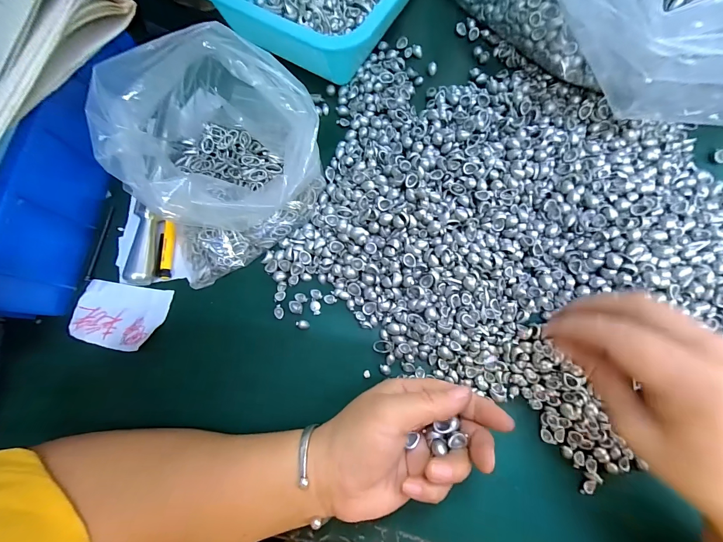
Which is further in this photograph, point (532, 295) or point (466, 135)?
point (466, 135)

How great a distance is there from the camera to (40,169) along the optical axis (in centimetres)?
24.2

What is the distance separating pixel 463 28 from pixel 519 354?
12.87 inches

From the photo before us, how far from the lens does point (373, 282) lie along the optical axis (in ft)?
0.906

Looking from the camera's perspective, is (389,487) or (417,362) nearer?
(389,487)

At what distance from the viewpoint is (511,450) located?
0.249 m

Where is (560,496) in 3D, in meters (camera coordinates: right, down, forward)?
(0.144, 0.163, 0.237)

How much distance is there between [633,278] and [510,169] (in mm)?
129

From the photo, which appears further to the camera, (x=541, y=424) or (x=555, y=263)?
(x=555, y=263)

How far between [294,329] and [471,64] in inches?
12.54

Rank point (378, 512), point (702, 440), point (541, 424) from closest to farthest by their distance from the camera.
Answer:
point (702, 440) → point (378, 512) → point (541, 424)

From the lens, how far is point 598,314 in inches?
7.04

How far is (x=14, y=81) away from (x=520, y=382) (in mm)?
394

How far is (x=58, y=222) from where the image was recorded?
0.263 m

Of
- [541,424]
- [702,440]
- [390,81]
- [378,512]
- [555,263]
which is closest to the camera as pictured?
[702,440]

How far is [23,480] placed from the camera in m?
0.174

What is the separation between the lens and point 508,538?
0.765 ft

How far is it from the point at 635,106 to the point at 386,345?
0.297m

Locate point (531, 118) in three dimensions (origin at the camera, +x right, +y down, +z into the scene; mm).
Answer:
(157, -141, 305)

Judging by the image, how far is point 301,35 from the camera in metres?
0.267

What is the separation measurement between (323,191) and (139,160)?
0.459 ft

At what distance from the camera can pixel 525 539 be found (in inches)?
9.15

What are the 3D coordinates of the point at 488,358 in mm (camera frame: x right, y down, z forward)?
(102, 71, 264)
